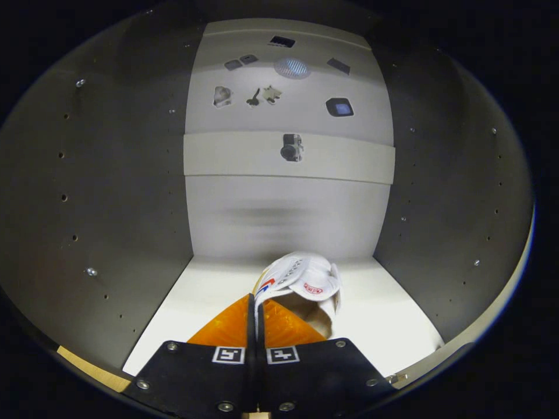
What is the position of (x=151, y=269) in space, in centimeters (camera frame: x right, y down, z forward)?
(-14.2, 7.8, 16.9)

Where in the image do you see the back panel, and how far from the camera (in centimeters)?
(286, 215), 30.0 centimeters

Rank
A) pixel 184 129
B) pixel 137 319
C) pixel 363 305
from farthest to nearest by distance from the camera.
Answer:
pixel 184 129 > pixel 363 305 > pixel 137 319

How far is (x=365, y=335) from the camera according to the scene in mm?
154

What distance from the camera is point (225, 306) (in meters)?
0.200

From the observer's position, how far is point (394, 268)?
26.7 centimetres

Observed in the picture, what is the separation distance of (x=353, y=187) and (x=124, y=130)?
1.038 feet

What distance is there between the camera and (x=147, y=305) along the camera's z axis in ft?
0.475

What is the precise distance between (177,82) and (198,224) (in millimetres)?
264

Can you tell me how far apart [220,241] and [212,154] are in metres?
0.163

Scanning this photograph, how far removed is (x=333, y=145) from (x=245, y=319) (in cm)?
27.9

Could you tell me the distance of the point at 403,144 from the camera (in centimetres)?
24.8

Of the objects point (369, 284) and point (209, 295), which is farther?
point (369, 284)

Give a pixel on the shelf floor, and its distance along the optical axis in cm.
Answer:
(194, 302), 19.7 cm

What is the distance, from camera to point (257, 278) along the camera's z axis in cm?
26.8

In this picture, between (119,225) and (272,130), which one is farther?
(272,130)

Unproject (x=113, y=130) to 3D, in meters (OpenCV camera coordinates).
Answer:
(-0.132, -0.078, 0.098)

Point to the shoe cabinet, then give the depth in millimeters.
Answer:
(124, 192), 127 millimeters

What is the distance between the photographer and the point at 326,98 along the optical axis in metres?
0.251

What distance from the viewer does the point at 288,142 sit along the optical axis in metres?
0.267
